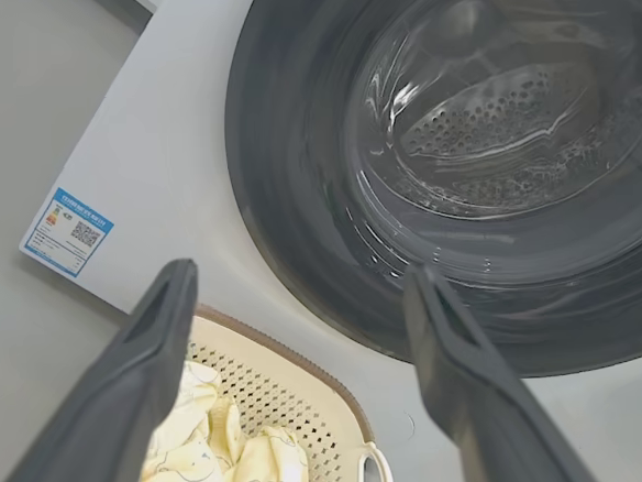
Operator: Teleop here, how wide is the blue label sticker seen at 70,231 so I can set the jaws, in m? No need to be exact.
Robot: 0.06 m
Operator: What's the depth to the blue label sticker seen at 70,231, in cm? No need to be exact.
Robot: 56 cm
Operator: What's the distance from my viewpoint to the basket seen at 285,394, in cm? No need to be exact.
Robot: 61 cm
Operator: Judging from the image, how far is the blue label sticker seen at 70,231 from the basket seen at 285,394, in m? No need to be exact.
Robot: 0.29 m
